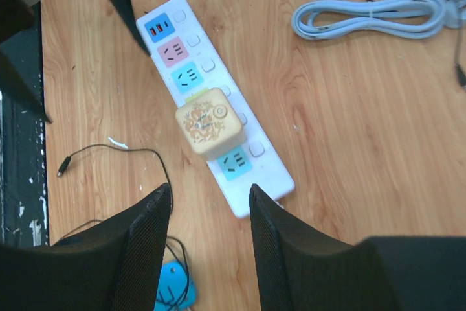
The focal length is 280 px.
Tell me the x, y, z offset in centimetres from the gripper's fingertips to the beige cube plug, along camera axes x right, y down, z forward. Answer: (-0.6, -5.2, 13.3)
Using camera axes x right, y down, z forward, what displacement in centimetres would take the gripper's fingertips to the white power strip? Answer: (-3.4, -13.4, 21.0)
